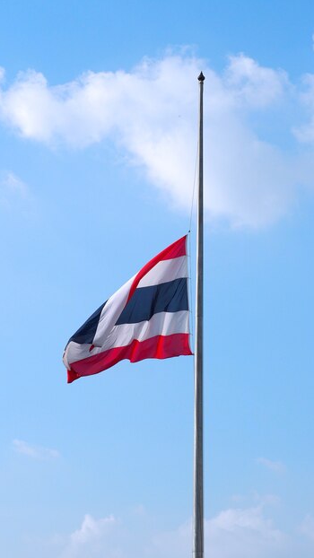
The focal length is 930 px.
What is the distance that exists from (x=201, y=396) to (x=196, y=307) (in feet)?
8.64

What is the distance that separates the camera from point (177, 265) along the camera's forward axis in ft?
92.5

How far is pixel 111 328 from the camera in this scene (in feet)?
93.1

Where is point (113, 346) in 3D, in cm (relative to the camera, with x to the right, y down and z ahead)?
(-131, 205, 2814)

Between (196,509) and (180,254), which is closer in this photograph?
(196,509)

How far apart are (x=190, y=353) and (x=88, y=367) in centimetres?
353

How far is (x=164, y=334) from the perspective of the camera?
2730cm

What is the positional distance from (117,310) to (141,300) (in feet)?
2.78

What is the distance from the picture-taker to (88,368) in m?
28.3

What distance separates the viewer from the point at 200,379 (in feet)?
82.8

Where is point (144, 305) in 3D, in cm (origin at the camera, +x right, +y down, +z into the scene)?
(-37, 80, 2812)

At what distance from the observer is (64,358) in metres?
28.7

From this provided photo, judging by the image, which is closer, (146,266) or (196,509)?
(196,509)

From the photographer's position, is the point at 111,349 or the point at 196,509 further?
the point at 111,349

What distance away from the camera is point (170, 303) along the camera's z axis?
1094 inches

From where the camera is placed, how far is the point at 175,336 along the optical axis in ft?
88.7

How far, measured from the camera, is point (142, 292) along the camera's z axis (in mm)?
28391

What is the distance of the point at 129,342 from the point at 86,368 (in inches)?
65.5

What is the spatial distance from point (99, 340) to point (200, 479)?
6.09m

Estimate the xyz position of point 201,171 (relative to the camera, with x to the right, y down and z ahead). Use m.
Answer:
(1.33, -3.21, 27.94)

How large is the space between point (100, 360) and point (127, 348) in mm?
998
